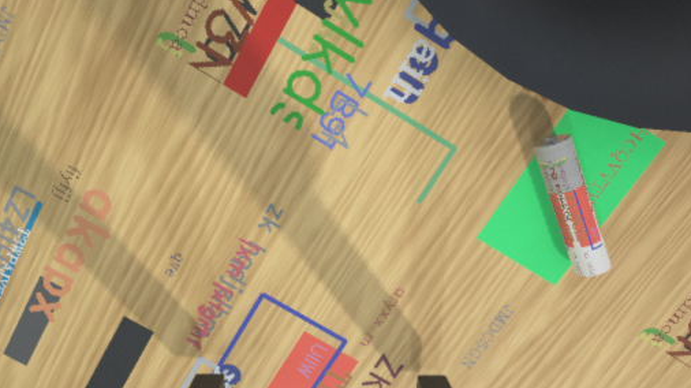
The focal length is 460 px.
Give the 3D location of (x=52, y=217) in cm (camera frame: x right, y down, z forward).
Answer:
(-9.8, 0.8, 14.9)

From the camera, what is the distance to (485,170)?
148 millimetres

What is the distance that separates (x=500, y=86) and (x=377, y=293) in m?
0.076

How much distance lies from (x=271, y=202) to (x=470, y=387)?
96mm

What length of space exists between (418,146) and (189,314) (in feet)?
0.316

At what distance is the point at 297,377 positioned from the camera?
6.35 inches

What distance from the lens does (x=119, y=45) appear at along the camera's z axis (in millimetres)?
139

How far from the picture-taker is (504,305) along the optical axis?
0.157m

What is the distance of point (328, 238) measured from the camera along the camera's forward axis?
0.151 meters

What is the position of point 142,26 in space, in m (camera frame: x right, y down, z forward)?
(-0.061, -0.050, 0.138)

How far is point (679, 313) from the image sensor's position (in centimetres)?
15.8

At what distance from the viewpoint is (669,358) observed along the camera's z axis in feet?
0.529

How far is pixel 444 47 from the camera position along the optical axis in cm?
14.0
